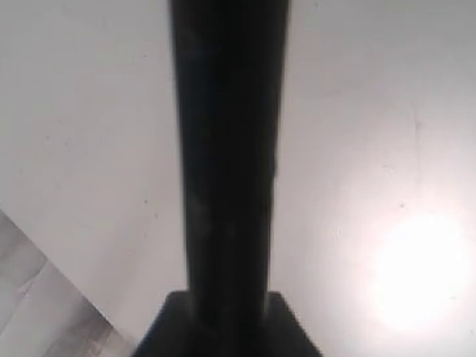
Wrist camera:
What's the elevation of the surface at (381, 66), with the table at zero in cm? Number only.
0.0
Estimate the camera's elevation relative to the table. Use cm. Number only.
9.6
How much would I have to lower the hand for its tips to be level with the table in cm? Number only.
7.3
